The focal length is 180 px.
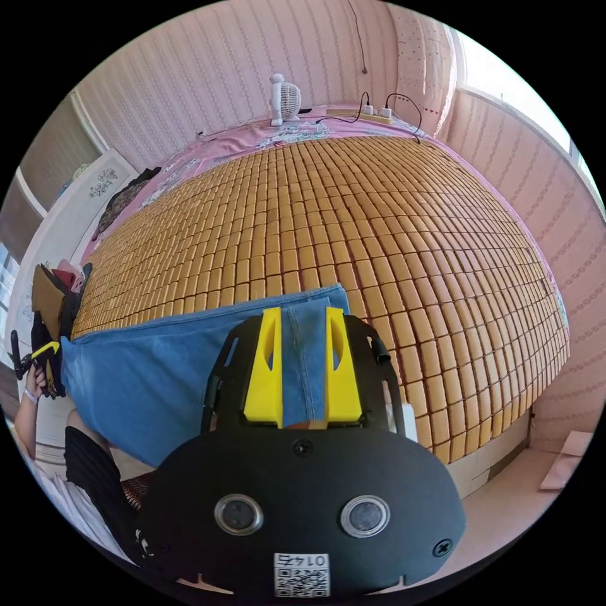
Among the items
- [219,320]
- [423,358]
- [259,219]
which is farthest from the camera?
[259,219]

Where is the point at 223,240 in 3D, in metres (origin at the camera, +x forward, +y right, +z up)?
(0.315, -0.160, 0.136)

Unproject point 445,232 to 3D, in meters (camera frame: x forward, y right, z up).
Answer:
(0.246, 0.264, 0.140)

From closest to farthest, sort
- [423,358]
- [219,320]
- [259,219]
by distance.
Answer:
[423,358] → [219,320] → [259,219]

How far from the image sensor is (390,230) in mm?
260

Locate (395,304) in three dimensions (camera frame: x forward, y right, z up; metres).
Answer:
(0.213, 0.120, 0.005)

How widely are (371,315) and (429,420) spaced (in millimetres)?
152

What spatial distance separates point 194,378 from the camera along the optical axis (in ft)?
0.697

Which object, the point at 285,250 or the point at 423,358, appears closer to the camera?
the point at 423,358

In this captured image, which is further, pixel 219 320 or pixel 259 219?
pixel 259 219

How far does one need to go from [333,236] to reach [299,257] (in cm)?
6.8

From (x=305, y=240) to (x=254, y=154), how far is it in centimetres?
55.1

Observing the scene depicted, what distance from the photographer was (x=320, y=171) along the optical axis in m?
0.363

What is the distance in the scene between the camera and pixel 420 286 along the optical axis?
215mm

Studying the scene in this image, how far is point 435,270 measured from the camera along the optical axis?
219 mm

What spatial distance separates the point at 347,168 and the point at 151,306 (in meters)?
0.556

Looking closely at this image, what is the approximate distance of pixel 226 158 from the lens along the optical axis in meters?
0.538

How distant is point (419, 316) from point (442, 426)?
145mm

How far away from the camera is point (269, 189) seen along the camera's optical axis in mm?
362

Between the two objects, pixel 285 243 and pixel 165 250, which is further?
pixel 165 250

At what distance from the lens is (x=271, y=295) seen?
0.245 metres

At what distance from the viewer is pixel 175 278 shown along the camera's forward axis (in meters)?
0.298

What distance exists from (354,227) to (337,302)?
14.6cm
